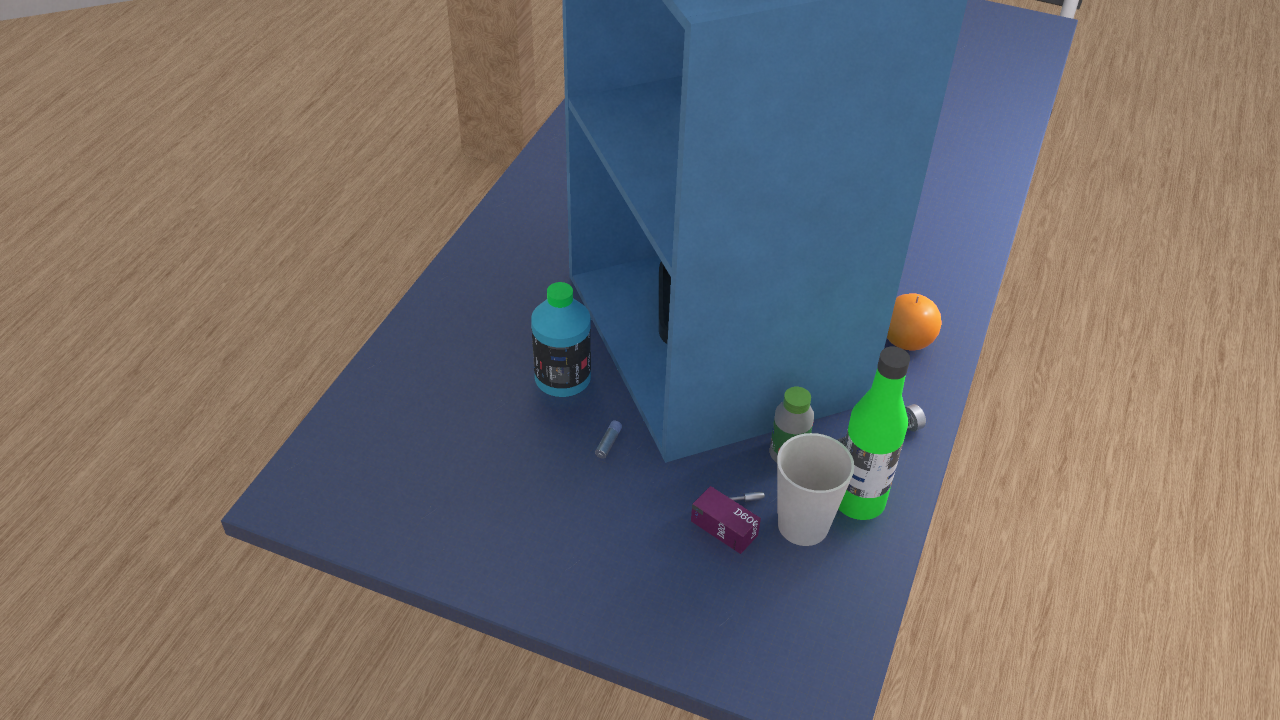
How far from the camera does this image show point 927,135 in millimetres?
1181

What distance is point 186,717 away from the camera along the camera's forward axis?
6.685ft

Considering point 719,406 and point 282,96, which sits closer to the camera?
point 719,406

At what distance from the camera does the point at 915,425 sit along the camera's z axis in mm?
1422

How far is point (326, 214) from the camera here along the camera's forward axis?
2983 millimetres

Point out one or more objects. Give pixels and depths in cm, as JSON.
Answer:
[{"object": "bottle", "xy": [877, 437], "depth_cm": 124.4}]

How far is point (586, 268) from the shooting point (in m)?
1.601

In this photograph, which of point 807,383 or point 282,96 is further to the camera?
point 282,96

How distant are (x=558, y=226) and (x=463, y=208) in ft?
4.514

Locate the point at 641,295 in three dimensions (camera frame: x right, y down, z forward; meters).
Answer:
(0.002, -0.085, 1.576)

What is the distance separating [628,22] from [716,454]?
50.7cm

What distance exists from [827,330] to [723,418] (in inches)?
6.18

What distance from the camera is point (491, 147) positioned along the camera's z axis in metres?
3.108

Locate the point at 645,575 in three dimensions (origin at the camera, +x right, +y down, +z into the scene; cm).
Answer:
(0.6, 23.2, 128.5)

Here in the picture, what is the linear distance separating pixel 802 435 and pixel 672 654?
269 millimetres

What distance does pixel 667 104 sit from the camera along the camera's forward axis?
54.98 inches

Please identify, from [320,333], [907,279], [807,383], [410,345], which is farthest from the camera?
[320,333]

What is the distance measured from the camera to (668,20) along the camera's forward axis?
4.523ft
